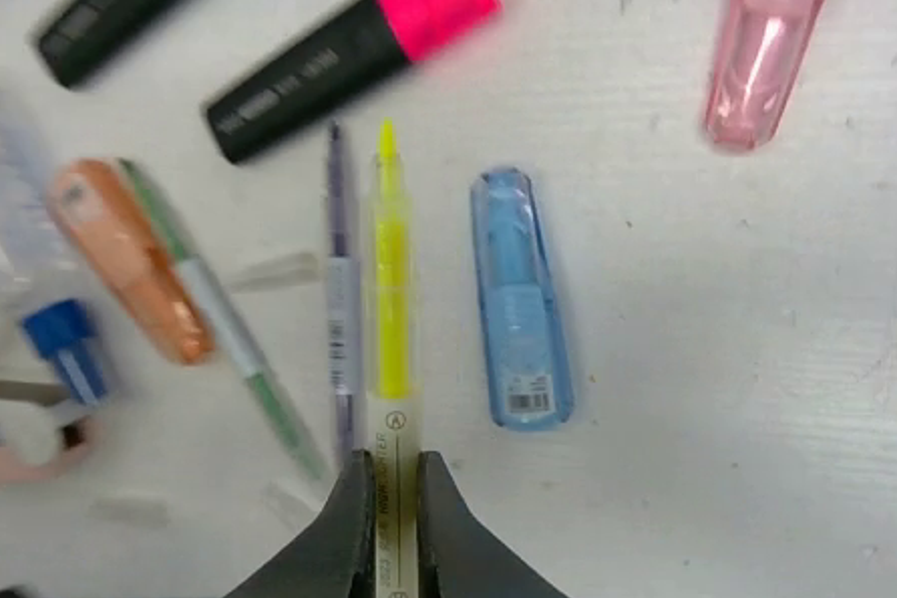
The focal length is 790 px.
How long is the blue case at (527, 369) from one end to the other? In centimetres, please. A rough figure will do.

8 centimetres

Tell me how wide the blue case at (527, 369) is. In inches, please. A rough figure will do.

1 inch

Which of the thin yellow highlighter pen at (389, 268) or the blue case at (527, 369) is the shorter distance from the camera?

the thin yellow highlighter pen

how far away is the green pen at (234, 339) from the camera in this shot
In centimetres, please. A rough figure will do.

29 centimetres

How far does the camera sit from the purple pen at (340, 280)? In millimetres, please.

275 millimetres

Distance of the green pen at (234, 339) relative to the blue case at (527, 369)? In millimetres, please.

108 millimetres

